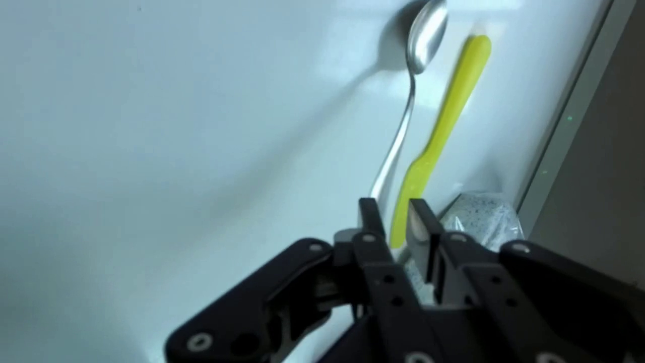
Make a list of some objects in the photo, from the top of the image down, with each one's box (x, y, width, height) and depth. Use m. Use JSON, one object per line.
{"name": "silver metal spoon", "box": [369, 0, 78, 212], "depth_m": 0.215}
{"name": "yellow-green spatula", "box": [390, 35, 101, 213], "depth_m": 0.253}
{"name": "clear plastic bag", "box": [441, 192, 83, 60], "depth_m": 0.319}

